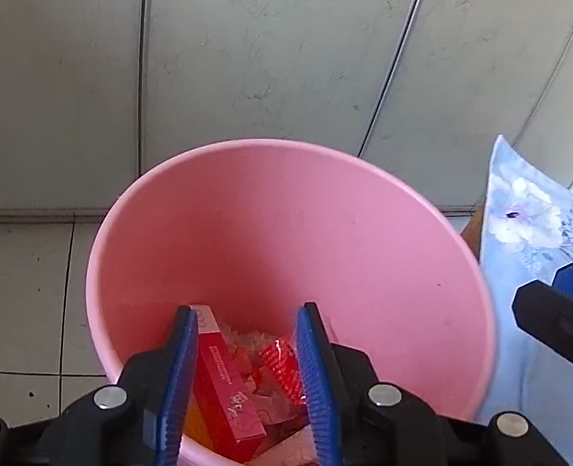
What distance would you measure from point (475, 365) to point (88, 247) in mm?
726

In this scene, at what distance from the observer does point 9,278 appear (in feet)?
2.154

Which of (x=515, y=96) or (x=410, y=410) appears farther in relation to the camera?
(x=515, y=96)

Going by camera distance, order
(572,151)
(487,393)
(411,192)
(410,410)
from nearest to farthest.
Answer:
(410,410) → (487,393) → (411,192) → (572,151)

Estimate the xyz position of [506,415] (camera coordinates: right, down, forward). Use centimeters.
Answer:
(4.5, 3.7, 7.2)

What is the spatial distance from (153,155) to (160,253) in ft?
1.508

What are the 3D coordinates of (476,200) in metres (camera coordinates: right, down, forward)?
(0.481, -0.076, 1.001)

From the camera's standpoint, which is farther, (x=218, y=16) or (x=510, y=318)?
(x=218, y=16)

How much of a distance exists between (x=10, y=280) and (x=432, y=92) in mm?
840

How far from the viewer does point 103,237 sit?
20.0 centimetres

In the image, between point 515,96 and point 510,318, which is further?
point 515,96

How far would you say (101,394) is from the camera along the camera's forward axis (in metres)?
0.077

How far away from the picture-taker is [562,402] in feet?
0.685

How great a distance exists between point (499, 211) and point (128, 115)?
53.6cm

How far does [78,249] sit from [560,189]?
0.768 metres

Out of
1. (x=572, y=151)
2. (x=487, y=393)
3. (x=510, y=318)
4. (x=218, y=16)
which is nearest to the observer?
(x=487, y=393)

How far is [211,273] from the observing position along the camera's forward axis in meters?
0.337

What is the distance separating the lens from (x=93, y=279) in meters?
0.183

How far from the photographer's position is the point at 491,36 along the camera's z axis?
0.634 m

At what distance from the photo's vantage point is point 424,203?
0.277 metres

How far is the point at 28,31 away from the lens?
45.5cm

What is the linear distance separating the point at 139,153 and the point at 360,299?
0.487 meters

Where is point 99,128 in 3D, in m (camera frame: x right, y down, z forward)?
(-0.293, -0.164, 0.610)
